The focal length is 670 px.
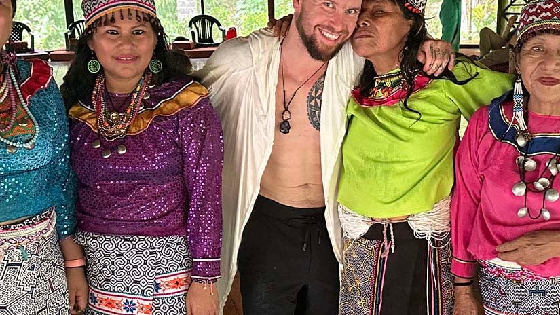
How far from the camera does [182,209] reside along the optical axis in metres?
2.08

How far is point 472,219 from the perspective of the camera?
6.87 feet

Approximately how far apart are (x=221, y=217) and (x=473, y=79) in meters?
0.91

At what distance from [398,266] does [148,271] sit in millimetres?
808

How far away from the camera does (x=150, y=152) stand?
1.99 m

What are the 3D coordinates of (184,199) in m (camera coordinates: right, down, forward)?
(-0.29, 0.13, 2.08)

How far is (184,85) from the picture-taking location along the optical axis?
207 centimetres

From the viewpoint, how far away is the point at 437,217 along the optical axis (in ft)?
7.22

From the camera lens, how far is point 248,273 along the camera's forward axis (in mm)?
2472

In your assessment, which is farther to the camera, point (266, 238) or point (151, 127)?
point (266, 238)

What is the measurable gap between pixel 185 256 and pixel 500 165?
979 mm

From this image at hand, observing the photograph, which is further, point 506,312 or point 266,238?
point 266,238

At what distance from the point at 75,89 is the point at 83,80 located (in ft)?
0.14

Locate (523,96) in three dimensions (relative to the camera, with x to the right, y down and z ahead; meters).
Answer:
(0.71, -0.18, 1.97)

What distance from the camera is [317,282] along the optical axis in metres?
2.45

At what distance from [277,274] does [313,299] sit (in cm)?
17

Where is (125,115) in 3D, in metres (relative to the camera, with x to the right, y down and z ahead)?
(-0.47, -0.13, 2.02)

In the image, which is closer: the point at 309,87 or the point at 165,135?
the point at 165,135

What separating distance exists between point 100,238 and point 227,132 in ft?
2.10

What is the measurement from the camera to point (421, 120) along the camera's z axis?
2124 mm

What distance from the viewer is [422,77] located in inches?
84.5
